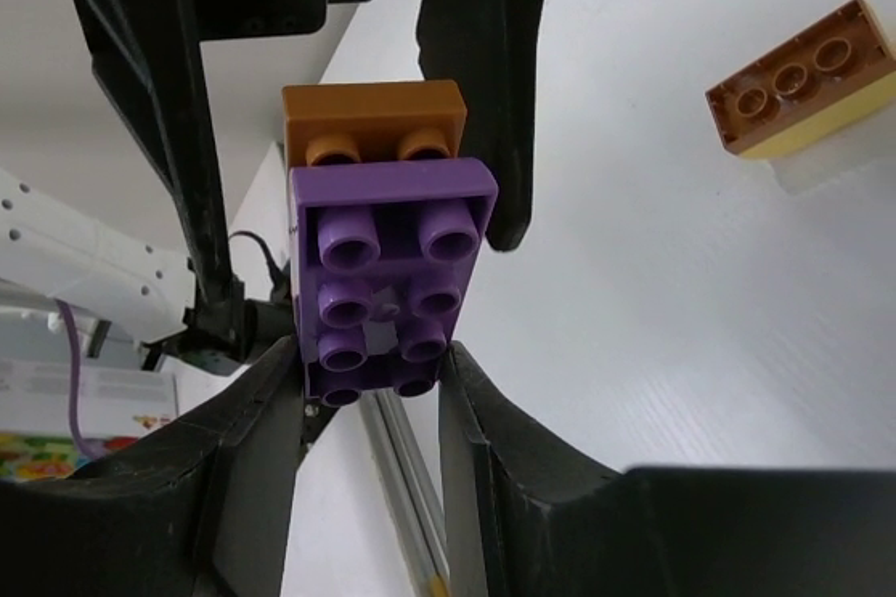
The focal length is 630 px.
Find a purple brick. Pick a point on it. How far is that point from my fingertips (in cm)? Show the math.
Where the fingertips would meet: at (371, 352), depth ≈ 14.9 cm
Purple brick: at (387, 235), depth ≈ 10.2 cm
Ahead = object depth − fingertip depth = 10.2 − 14.9 = -4.7 cm
Right of the fingertips ≈ 0.4 cm
Down from the fingertips ≈ -2.5 cm
Distance = √(ahead² + right² + down²) = √((-4.7)² + 0.4² + (-2.5)²) = 5.3 cm
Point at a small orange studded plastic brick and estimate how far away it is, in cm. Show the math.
Position in the image: (408, 119)
Edges: (286, 127), (464, 116)
Size in the image = √((464 − 286)² + (127 − 116)²) = 178 px
True size ≈ 3.0 cm
Distance from the camera = focal length × true size / size in the image = 630 × 3.0 / 178 = 10.6 cm
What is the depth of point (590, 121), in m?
0.38
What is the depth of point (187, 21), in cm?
10.8
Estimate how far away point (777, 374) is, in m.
0.26
